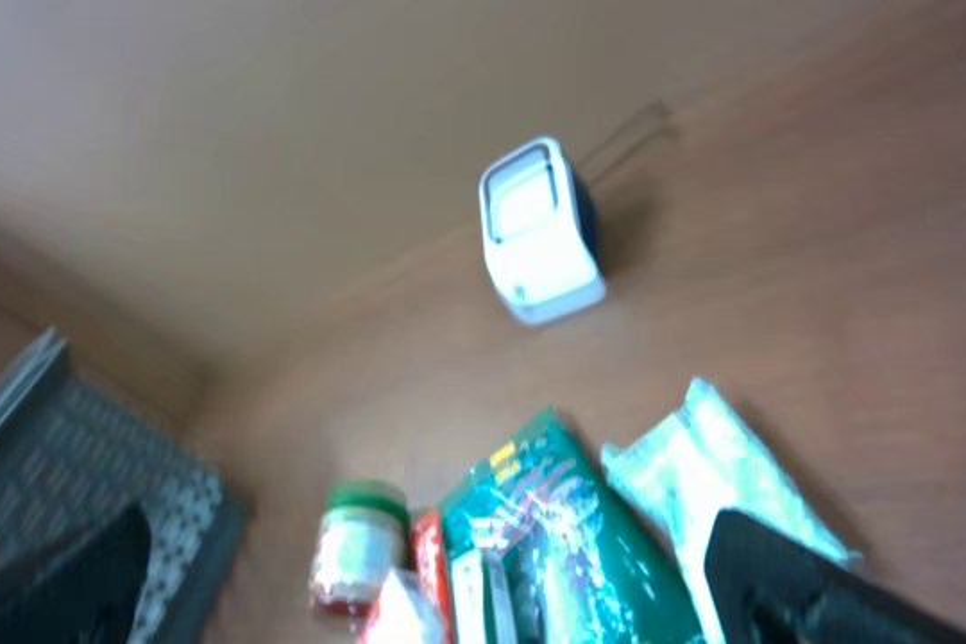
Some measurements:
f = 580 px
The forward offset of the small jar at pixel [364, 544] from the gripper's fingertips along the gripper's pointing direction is 24cm.
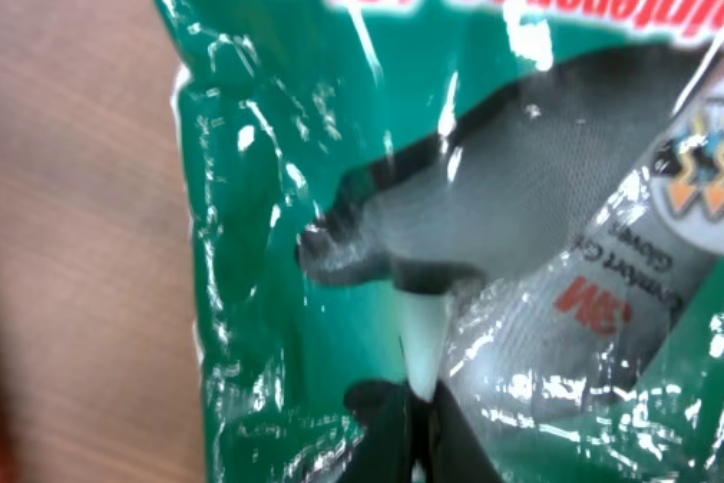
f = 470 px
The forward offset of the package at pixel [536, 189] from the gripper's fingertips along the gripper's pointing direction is 1cm.
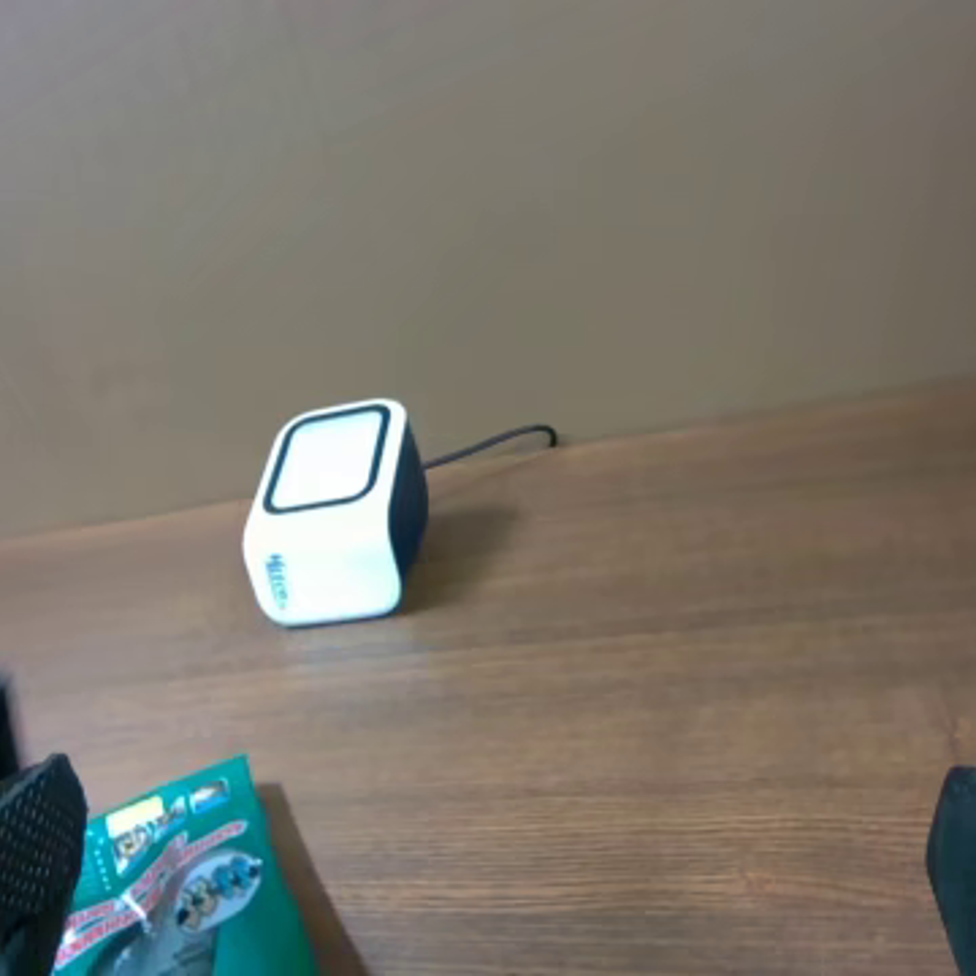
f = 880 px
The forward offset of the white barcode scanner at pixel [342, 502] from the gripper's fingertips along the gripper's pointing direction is 37cm.
